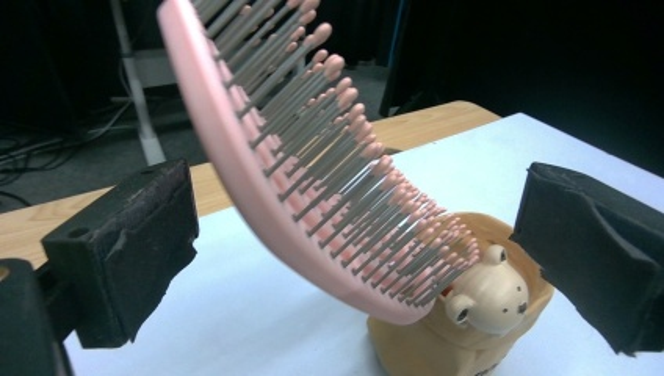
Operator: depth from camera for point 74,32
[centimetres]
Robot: 118.9 centimetres from the camera.
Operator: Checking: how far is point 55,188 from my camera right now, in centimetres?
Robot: It's roughly 124.1 centimetres from the lens.
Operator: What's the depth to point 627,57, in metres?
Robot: Looks like 0.768 metres.
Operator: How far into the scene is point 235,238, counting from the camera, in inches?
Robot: 10.4 inches.
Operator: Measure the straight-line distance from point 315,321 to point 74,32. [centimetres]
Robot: About 147.0 centimetres, straight-line.
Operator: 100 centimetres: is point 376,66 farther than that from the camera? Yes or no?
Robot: Yes.
